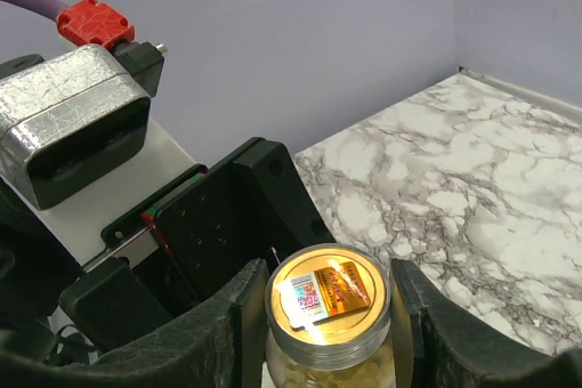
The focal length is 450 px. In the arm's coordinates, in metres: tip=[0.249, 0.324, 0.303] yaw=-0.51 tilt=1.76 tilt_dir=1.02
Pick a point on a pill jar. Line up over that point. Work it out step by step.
Pill jar: pixel (328, 293)
Where the gripper would land: below the image
Error right in the image ≈ 0.000 m
Error up in the image ≈ -0.014 m (as if seen from straight overhead; perspective puts the point's pixel above the landing spot)
Image right, in the arm's axes = (cos(yaw), sin(yaw)) = (cos(-0.51), sin(-0.51)) = (0.873, -0.488)
Image up, in the arm's axes = (-sin(yaw), cos(yaw)) = (0.488, 0.873)
Move = error right × image right + error up × image up = 0.000 × (0.873, -0.488) + (-0.014) × (0.488, 0.873) = (-0.007, -0.012) m
Target = tip + move = (0.249, 0.324) + (-0.007, -0.012) = (0.242, 0.312) m
Length of the move = √((-0.007)² + (-0.012)²) = 0.014 m
Lined up before moving (within 0.02 m)? 0.014 < 0.02, so yes
